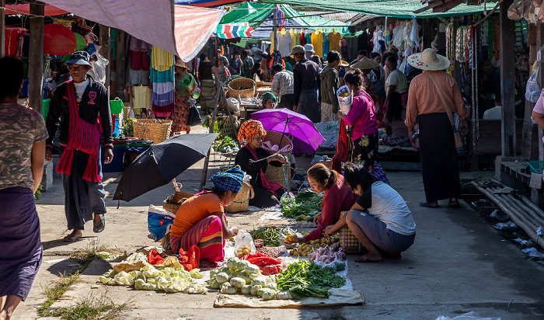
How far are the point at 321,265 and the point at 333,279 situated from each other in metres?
0.35

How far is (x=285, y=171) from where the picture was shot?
848cm

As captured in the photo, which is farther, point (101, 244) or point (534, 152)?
point (534, 152)

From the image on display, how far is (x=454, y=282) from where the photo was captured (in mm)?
5098

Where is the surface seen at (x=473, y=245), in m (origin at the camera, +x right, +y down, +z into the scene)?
(2.03, 0.86, 6.32)

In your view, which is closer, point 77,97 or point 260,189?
point 77,97

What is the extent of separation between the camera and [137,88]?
13.4 m

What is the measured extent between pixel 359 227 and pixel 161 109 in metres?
8.22

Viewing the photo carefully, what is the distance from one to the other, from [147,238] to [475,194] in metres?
4.67

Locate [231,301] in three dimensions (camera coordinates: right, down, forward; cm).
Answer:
(-30, 104, 459)

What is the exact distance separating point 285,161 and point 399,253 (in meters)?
2.54

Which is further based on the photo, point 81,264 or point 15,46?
point 15,46

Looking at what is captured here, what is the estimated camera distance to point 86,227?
6930mm

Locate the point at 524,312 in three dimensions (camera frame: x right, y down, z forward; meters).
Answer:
(1.75, 1.06, 4.37)

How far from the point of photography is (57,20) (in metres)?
9.98

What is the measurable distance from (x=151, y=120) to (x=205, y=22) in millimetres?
7027

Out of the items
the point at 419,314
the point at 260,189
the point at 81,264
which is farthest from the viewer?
the point at 260,189

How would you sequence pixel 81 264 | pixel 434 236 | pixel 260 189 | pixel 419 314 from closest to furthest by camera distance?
pixel 419 314
pixel 81 264
pixel 434 236
pixel 260 189

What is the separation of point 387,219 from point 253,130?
106 inches

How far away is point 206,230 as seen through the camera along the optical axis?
213 inches

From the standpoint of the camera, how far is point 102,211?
6.34m

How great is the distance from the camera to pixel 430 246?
20.6 ft

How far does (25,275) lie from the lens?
12.8 ft
